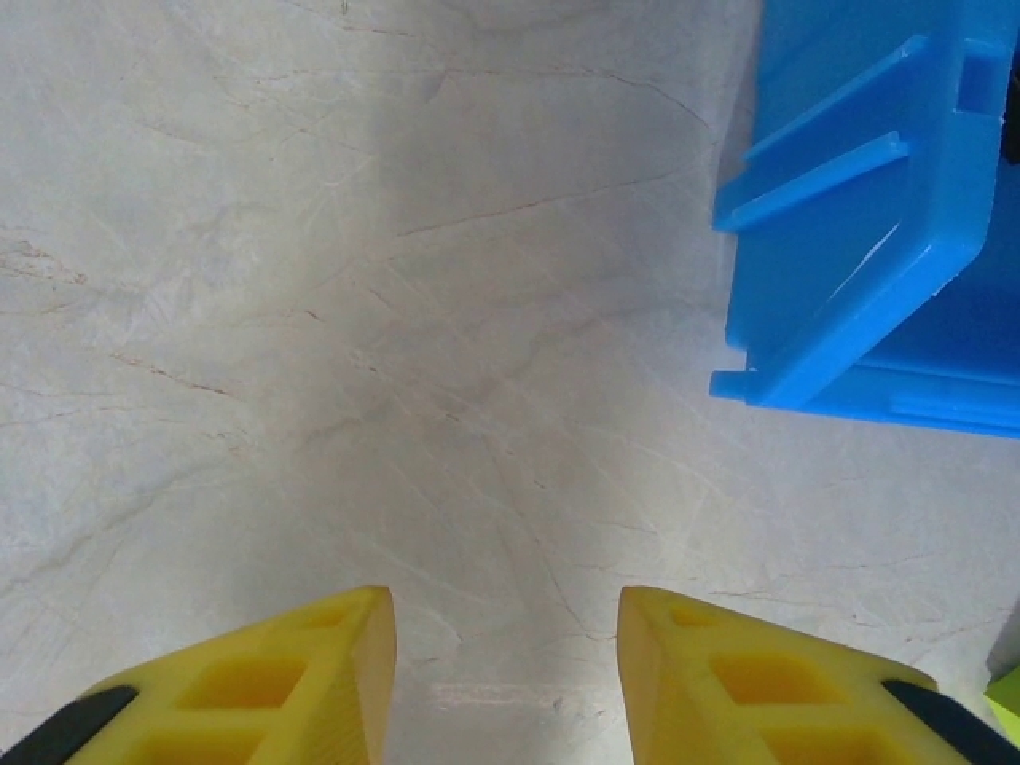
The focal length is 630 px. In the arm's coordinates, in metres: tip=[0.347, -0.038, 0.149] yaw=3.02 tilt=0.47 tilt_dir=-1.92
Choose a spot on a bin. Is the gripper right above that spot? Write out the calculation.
Bin: at (872, 206)
Spot straight below the gripper: (461, 483)
Error right in the image ~ 0.086 m
Error up in the image ~ 0.073 m
Image right, in the arm's axes = (cos(yaw), sin(yaw)) = (cos(3.02), sin(3.02)) = (-0.993, 0.121)
Image up, in the arm's axes = (-sin(yaw), cos(yaw)) = (-0.121, -0.993)
Move = error right * image right + error up * image up = 0.086 * (-0.993, 0.121) + 0.073 * (-0.121, -0.993) = (-0.094, -0.062) m
Goal = tip + move = (0.347, -0.038) + (-0.094, -0.062) = (0.253, -0.100) m
Length of the move = sqrt((-0.094)**2 + (-0.062)**2) = 0.113 m
Lined up (within 0.02 m)? 0.113 >= 0.02, so no
